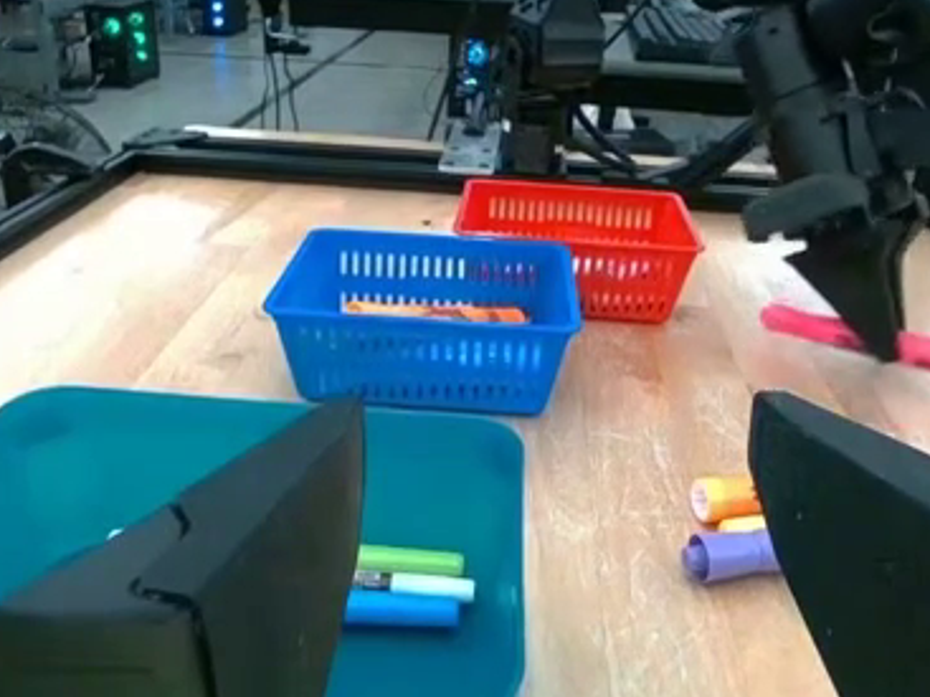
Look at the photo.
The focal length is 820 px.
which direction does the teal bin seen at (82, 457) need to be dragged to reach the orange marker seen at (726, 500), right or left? right
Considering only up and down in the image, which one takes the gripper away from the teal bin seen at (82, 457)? up
